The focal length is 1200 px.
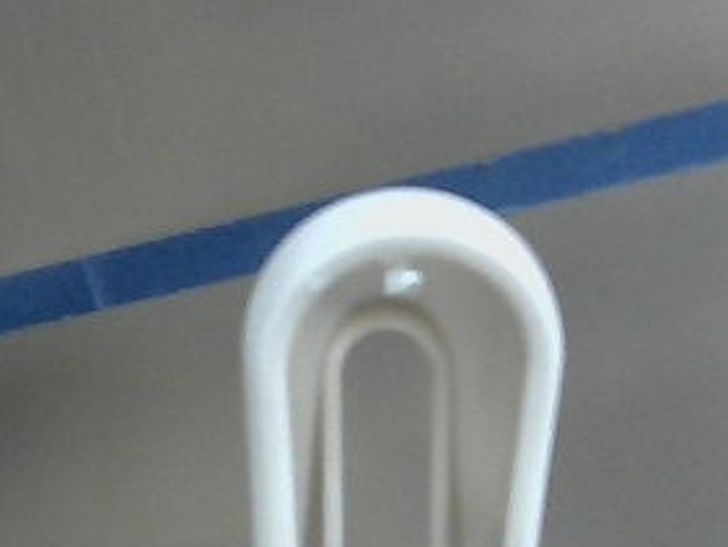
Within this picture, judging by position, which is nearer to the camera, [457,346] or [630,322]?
[457,346]

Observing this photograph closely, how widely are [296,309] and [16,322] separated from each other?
10.2 cm

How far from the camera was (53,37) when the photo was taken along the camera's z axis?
0.203 metres

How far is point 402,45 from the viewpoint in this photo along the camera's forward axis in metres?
0.206

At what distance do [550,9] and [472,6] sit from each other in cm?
1.3

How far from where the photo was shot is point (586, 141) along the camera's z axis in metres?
0.215

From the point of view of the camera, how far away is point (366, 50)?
20.6 cm

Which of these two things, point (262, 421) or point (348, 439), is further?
point (348, 439)

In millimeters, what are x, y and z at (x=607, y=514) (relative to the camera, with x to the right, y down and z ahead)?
(47, 46, 231)

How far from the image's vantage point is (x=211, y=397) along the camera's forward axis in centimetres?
21.8

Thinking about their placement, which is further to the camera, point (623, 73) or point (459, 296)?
point (623, 73)

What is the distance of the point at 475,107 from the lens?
0.691ft

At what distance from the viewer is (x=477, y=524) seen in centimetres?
14.4

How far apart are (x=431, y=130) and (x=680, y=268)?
5.2cm

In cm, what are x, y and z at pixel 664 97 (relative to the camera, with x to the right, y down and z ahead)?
(5.2, -3.0, 21.5)

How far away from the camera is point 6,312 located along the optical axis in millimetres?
214

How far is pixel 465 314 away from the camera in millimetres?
139

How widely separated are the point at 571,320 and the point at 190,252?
70mm

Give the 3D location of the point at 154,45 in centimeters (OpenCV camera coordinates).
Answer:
(-3.5, -3.8, 20.3)

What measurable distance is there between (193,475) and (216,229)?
0.155 feet

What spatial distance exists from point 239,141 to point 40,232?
39 mm
